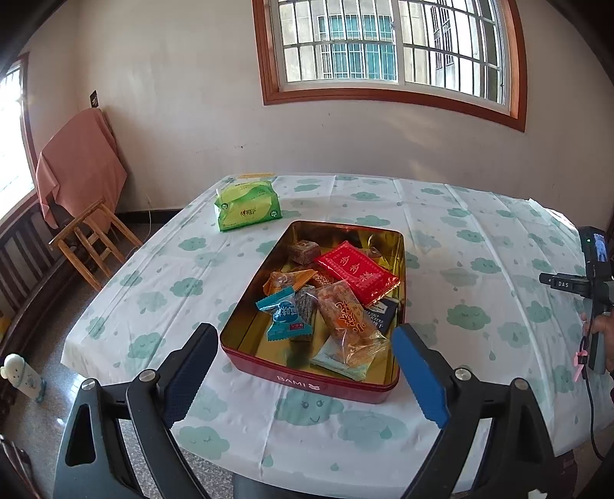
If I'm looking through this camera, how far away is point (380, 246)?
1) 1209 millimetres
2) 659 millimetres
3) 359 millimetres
3
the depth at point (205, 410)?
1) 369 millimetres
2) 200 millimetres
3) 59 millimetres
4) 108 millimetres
2
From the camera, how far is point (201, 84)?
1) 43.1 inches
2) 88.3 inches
1
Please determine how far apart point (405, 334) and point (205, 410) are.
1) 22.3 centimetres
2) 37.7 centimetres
1
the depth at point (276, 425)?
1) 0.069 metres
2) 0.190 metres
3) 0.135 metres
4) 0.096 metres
2
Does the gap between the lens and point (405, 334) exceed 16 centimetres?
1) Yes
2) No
2
